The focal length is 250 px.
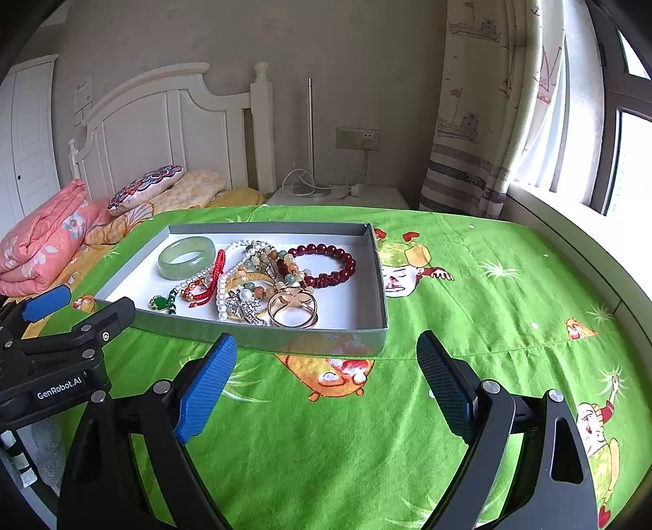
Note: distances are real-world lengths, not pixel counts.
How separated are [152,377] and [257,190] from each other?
101.0 centimetres

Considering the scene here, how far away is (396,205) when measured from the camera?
0.84 meters

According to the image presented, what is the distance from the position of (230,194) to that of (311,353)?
3.073ft

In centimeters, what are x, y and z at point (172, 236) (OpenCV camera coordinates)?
(-23.1, -4.9, 31.9)

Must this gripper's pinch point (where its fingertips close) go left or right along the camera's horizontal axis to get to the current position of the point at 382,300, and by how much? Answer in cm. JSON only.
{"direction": "right", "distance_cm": 4.2}

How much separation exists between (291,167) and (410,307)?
3.097 ft

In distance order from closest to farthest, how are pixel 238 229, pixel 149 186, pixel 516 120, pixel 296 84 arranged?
pixel 238 229 → pixel 516 120 → pixel 149 186 → pixel 296 84

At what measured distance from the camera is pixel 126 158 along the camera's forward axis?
0.94m

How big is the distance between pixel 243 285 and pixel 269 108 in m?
0.91

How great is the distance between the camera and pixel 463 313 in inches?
8.40

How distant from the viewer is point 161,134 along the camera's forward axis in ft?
2.90

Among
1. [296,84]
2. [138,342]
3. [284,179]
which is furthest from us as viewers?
[284,179]

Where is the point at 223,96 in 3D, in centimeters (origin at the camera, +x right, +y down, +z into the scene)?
(-43.6, -72.5, 80.2)

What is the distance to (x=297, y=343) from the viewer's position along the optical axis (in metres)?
0.17

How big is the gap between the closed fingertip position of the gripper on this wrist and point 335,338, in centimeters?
4.0

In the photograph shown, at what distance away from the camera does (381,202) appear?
86.4 centimetres

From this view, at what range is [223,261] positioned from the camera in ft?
0.84

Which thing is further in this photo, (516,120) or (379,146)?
(379,146)

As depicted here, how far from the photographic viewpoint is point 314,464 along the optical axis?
115mm

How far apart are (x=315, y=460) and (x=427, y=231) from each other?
1.103ft

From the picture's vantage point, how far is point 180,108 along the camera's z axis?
2.686 feet

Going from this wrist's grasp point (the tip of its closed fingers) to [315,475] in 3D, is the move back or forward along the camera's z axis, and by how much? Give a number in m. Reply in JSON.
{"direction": "back", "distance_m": 0.021}

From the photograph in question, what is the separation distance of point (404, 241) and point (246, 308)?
0.741 feet

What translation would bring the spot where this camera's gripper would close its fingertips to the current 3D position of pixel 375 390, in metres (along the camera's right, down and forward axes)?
(0.032, 0.047, 0.029)

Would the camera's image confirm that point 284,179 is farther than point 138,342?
Yes

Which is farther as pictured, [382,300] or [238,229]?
[238,229]

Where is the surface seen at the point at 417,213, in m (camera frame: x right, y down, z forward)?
(0.158, -0.099, 0.415)
